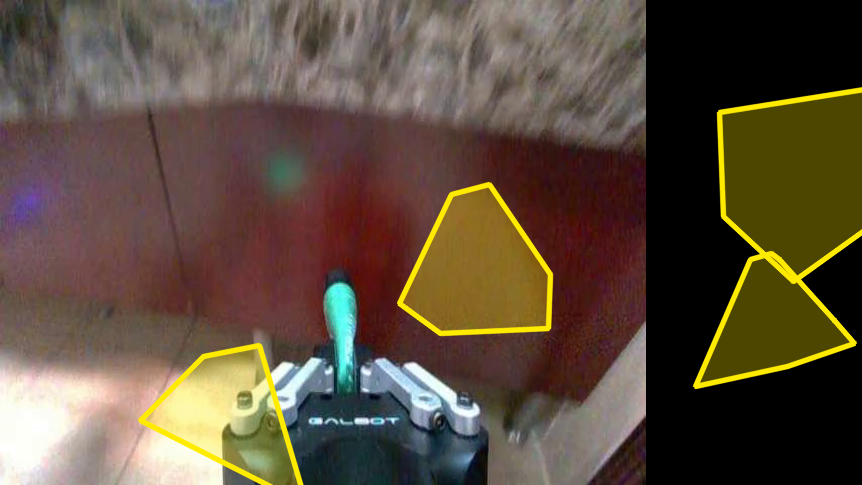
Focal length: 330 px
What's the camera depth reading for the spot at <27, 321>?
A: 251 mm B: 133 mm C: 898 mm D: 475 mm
C
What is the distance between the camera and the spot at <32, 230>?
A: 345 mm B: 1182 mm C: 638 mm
C
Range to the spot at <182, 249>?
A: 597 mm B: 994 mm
A
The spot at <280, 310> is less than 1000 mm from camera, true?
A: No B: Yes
B
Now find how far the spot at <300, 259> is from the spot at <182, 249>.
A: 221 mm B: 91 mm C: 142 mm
A
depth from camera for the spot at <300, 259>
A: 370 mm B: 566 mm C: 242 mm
B
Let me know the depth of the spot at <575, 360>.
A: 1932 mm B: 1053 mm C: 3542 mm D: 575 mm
D
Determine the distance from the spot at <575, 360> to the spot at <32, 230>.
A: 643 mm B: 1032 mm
B
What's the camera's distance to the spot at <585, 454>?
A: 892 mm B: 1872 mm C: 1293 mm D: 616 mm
D
